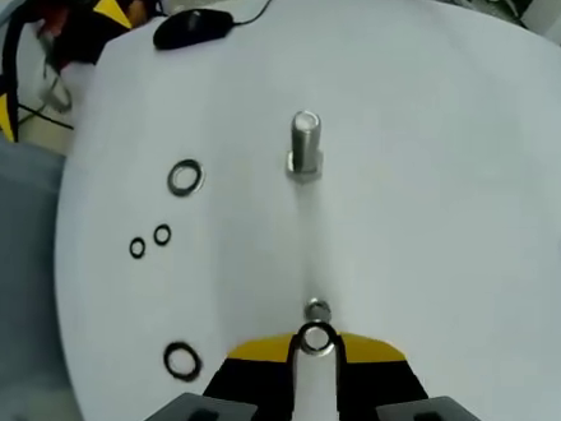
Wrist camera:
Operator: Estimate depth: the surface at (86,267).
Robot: 21.0 cm
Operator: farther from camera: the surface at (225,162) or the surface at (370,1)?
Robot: The surface at (370,1)
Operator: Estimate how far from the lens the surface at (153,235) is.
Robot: 21.4 cm
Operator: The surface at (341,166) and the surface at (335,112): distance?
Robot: 5.8 cm
